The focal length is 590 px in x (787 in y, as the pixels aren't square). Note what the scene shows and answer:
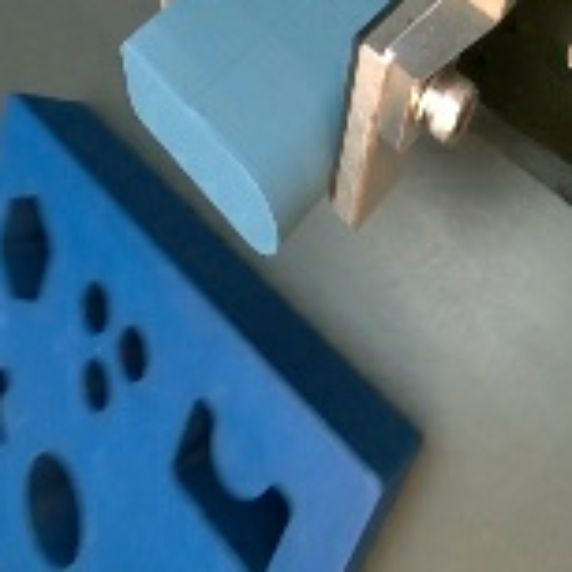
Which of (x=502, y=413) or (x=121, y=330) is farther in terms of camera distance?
(x=121, y=330)

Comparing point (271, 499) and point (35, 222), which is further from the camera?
point (35, 222)

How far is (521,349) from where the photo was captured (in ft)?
0.735

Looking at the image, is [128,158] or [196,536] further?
[128,158]

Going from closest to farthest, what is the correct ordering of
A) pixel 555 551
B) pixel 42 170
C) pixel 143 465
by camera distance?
pixel 555 551
pixel 143 465
pixel 42 170

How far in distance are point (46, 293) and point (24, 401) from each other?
0.046 metres

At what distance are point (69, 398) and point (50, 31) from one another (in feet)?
0.565

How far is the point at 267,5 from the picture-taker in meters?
0.146

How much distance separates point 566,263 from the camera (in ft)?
0.704

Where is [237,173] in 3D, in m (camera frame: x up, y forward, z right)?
(0.019, 0.132, -0.011)

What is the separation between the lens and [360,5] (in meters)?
0.148

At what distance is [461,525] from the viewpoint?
0.786 feet

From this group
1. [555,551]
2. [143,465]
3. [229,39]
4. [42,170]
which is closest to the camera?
[229,39]

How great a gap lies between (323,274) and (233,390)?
60 millimetres

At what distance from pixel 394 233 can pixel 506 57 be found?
0.065 m

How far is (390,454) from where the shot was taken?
21.9 cm

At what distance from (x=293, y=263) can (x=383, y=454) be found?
80mm

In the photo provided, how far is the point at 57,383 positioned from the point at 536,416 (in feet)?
0.678

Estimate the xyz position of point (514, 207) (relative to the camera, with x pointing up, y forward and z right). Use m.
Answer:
(0.022, 0.221, 0.083)

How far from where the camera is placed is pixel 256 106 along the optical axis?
13.4 centimetres

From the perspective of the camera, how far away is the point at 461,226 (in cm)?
23.1

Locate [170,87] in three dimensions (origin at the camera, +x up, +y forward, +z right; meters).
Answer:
(0.036, 0.136, -0.028)

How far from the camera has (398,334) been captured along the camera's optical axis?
0.246 metres
